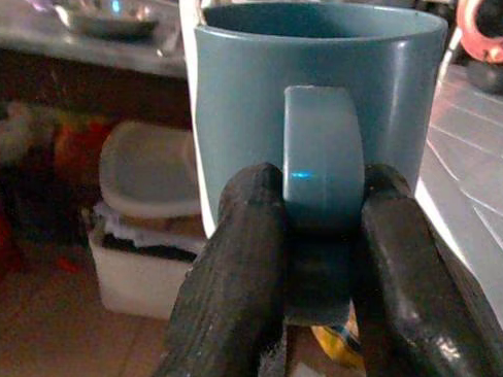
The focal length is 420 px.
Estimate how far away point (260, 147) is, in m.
0.110
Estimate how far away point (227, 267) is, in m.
0.062
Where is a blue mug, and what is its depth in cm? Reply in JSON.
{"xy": [314, 90], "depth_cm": 9.4}
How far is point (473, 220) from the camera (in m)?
0.234
